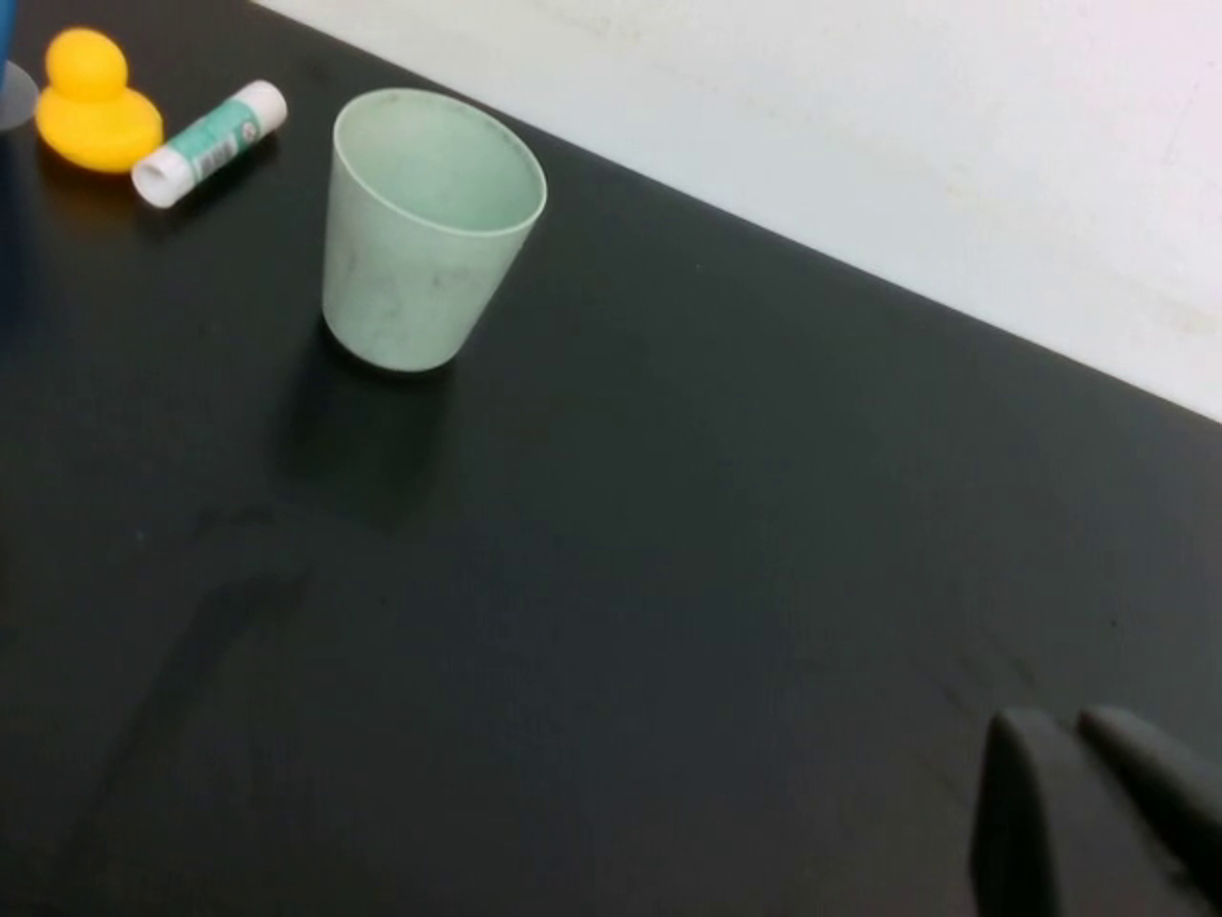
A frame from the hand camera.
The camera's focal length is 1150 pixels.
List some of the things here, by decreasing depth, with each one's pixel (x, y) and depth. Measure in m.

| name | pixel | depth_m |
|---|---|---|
| glue stick | [163, 178] | 0.467 |
| light green cup | [434, 199] | 0.462 |
| yellow rubber duck | [88, 113] | 0.461 |

